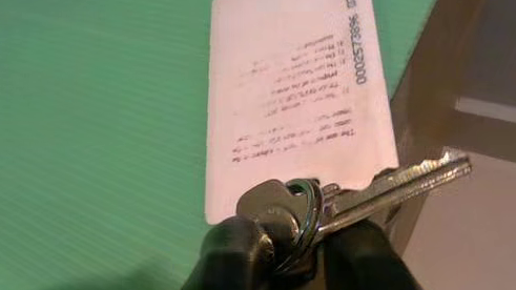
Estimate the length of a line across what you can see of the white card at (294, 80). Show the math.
Real size ≈ 5.9 cm
Edges: (208, 95), (381, 66)
Apparent size = √((381 - 208)² + (95 - 66)²) = 175 px
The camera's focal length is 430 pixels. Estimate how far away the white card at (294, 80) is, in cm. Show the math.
Distance = focal length · real size / apparent size = 430 · 5.9 / 175 = 14.5 cm
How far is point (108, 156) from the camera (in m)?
0.16
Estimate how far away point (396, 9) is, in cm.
14.3
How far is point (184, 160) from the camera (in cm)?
14.2
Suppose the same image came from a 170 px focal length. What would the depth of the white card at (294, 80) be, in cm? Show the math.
Distance = focal length · real size / apparent size = 170 · 5.9 / 175 = 5.7 cm
